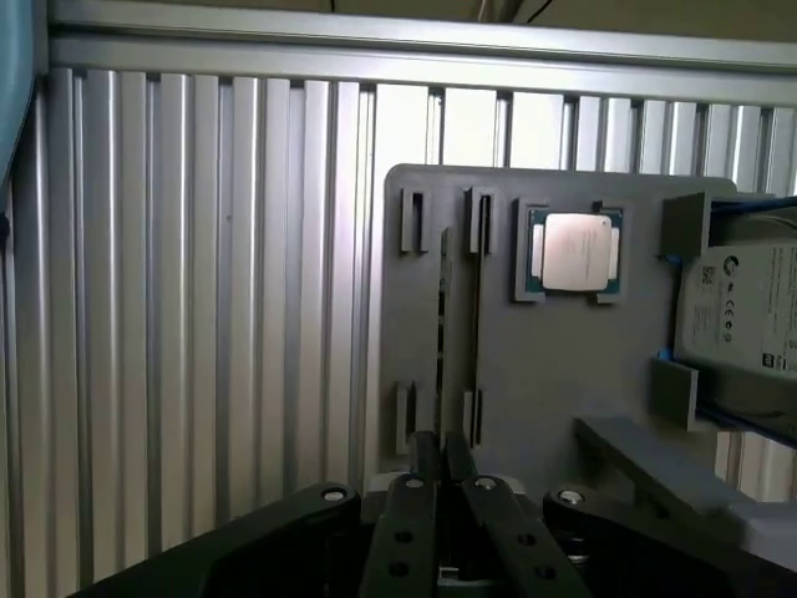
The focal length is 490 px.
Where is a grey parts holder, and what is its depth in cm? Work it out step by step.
Location: (502, 368)
Edge pixels: (381, 327), (669, 338)
Size in the image = sqrt((669 - 381)^2 + (338 - 327)^2) = 288 px
True size: about 16.9 cm
Distance from the camera = focal length * true size / size in the image = 490 * 16.9 / 288 = 28.8 cm
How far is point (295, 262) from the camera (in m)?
0.284
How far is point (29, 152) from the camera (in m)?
0.270
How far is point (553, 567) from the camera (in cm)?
7.5
